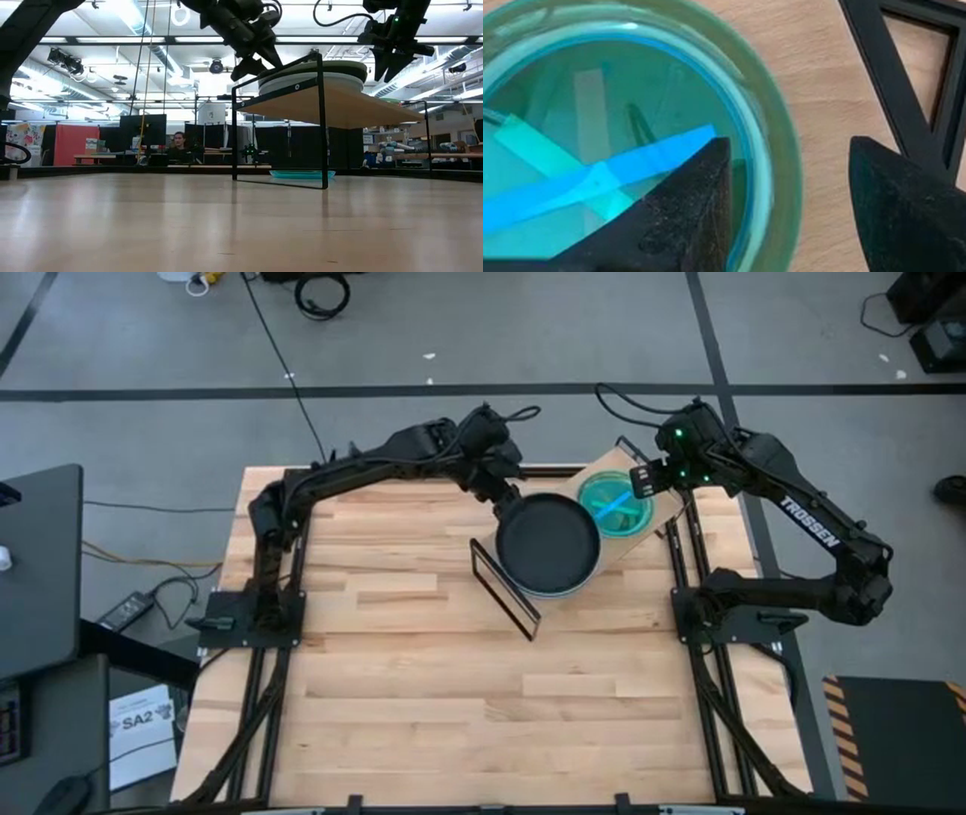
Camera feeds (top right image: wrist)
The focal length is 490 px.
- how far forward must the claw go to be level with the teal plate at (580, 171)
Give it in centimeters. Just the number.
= 7.3
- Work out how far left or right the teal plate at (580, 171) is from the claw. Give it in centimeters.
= left 7.9
